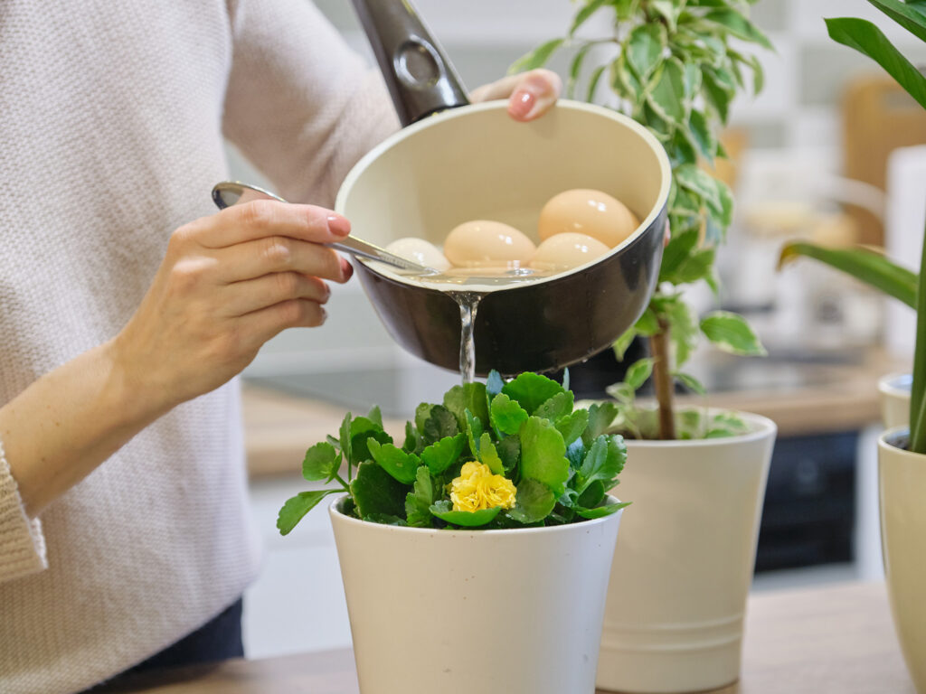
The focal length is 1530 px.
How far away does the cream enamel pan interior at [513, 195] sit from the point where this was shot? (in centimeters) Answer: 92.6 centimeters
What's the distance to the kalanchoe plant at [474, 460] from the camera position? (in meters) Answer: 0.718 meters
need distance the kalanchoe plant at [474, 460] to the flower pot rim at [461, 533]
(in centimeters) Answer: 4.6 centimeters
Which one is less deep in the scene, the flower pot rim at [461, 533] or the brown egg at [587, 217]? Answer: the flower pot rim
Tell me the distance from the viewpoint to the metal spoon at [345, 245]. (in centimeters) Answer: 76.5 centimeters
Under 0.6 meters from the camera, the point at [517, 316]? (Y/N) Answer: N
